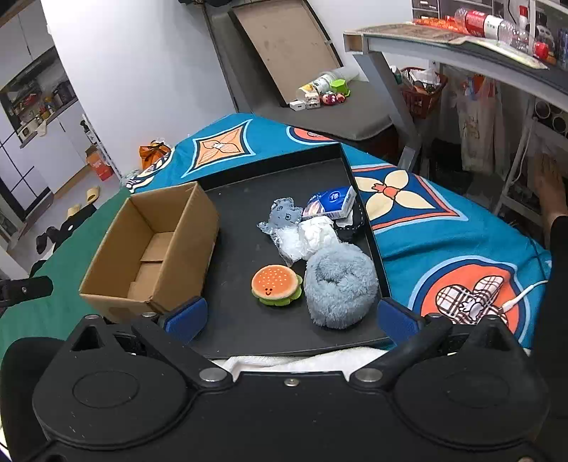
Length of the straight line joining point (478, 109) and point (465, 80), in inches? A rough figure will do. Answer in JSON. -> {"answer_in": 4}
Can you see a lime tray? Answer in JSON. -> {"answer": false}
